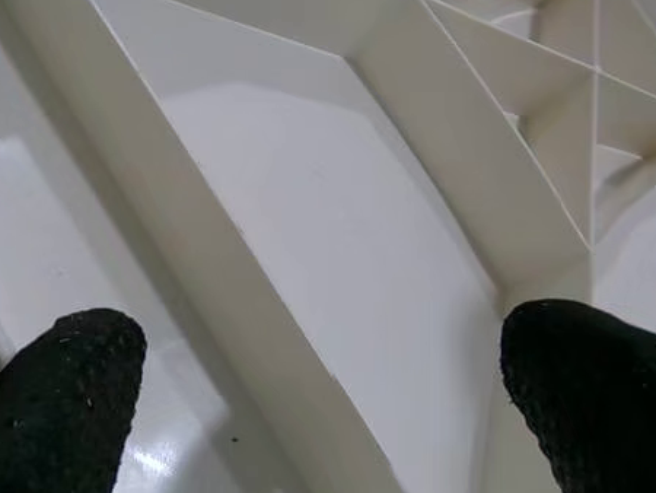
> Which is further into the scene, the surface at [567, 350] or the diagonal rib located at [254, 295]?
diagonal rib located at [254, 295]
